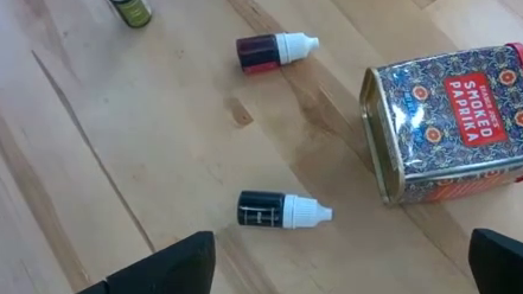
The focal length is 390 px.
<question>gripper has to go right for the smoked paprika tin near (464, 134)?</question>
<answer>Yes.</answer>
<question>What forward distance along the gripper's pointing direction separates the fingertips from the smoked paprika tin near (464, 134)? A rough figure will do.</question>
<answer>Around 8 cm.</answer>
